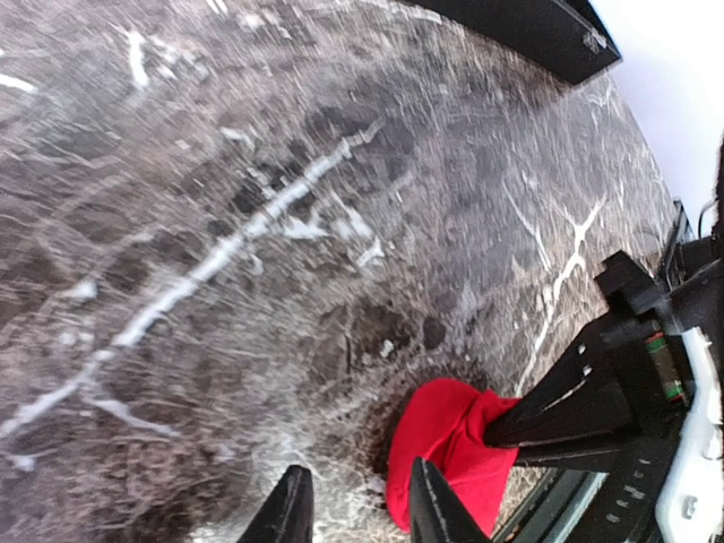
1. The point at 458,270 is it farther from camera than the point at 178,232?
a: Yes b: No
a
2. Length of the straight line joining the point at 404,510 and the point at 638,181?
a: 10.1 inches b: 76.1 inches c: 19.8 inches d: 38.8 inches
c
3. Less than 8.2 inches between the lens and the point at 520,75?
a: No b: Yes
a
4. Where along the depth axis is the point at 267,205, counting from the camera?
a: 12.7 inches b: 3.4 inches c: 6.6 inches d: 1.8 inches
c
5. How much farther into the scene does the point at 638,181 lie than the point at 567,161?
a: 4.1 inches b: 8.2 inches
a
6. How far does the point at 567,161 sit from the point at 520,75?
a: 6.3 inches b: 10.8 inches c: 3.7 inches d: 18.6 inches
c
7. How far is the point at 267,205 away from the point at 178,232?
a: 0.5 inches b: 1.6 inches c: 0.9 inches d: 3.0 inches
b
